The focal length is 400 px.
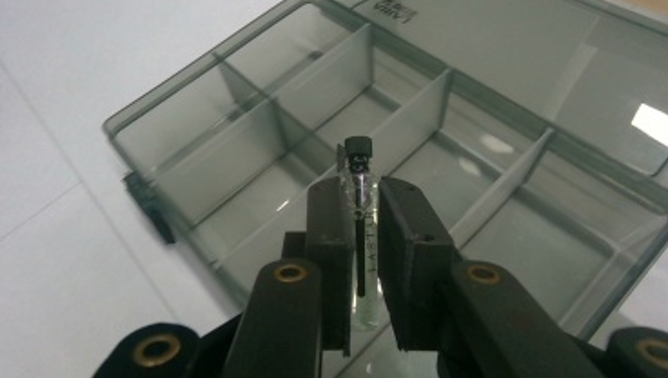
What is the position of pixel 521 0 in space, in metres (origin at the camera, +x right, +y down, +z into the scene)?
(0.117, -0.117, 0.249)

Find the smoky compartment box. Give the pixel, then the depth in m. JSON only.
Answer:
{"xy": [240, 139], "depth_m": 0.176}

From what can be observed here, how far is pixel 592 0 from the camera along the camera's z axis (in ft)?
0.794

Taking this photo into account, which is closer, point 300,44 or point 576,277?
point 576,277

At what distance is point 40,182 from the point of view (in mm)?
218

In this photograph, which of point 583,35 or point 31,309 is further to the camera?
point 583,35

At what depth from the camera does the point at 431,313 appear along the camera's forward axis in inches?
2.98

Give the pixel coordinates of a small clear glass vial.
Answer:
(360, 220)

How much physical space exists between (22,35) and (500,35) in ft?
1.112

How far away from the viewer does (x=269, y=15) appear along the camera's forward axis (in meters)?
0.209

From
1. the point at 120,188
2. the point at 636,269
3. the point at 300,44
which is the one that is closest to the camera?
the point at 636,269

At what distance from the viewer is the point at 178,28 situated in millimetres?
273

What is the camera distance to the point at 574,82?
0.213 metres

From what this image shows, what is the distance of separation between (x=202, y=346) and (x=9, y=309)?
0.184 m

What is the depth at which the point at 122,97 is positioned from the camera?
24.5 centimetres

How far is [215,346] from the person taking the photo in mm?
63

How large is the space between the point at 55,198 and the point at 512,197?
237 mm

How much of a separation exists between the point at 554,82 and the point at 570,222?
3.32 inches

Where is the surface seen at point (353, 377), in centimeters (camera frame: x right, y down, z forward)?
(0.7, 7.3, 15.1)
